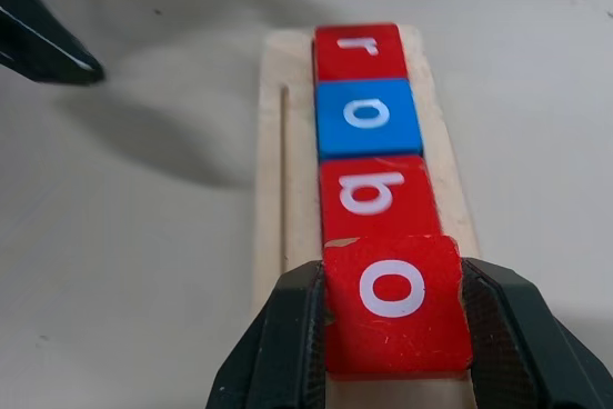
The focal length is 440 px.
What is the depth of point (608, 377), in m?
0.063
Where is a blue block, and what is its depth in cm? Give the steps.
Position in the image: (367, 118)
Edge pixels: (316, 121), (415, 115)
Span in the image = sqrt((415 - 316)^2 + (121 - 115)^2) = 99 px
True span: about 2.9 cm
Distance = focal length * true span / span in the image = 440 * 2.9 / 99 = 12.9 cm
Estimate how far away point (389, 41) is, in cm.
14.9
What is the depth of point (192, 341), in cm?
10.8
